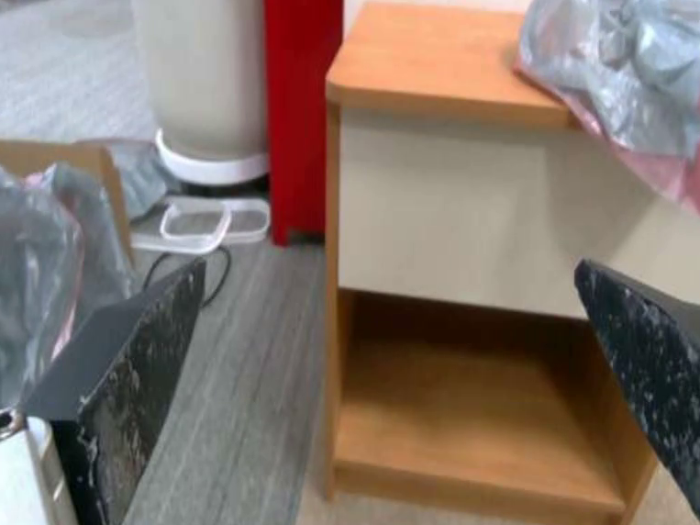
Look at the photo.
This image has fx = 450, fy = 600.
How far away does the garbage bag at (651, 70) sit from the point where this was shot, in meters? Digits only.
0.331
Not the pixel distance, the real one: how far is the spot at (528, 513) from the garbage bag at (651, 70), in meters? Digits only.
0.446
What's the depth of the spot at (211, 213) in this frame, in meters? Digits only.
1.102
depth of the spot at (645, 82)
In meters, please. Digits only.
0.335
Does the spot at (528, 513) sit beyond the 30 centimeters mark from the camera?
Yes.
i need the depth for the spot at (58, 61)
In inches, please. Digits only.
77.6
